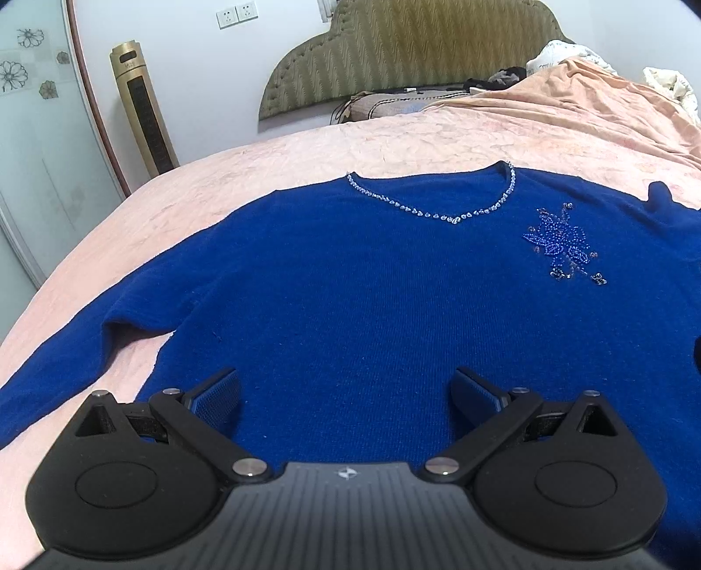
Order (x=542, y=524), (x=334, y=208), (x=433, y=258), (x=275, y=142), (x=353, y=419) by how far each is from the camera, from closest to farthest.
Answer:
1. (x=542, y=524)
2. (x=353, y=419)
3. (x=433, y=258)
4. (x=334, y=208)
5. (x=275, y=142)

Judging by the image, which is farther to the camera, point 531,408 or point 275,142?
point 275,142

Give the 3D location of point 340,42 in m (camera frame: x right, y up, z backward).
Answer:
(-0.023, 1.067, -1.116)

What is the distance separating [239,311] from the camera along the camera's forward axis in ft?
0.71

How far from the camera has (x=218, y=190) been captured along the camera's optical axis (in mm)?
451

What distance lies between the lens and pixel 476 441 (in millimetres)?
68

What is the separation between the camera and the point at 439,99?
3.341 feet

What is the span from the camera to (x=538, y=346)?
152 mm

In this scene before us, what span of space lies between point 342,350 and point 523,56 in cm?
194.9

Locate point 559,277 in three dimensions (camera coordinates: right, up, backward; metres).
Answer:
(0.144, 0.009, -0.186)

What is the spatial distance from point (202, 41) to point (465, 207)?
1425 millimetres

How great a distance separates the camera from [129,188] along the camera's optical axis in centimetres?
127.1

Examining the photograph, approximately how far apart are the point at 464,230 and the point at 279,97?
129.8 centimetres

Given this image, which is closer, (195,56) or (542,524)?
(542,524)

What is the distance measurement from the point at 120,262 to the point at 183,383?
0.26 meters

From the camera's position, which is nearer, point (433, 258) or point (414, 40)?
point (433, 258)

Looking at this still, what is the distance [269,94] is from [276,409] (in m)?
1.41

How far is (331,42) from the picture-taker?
3.643 feet

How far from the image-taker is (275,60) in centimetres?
113.4

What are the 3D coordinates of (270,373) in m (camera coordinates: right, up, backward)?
(-0.041, -0.045, -0.172)

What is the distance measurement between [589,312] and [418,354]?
0.11 m

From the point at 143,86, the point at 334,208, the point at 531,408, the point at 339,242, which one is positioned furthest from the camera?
the point at 143,86

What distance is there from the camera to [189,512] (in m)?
0.04
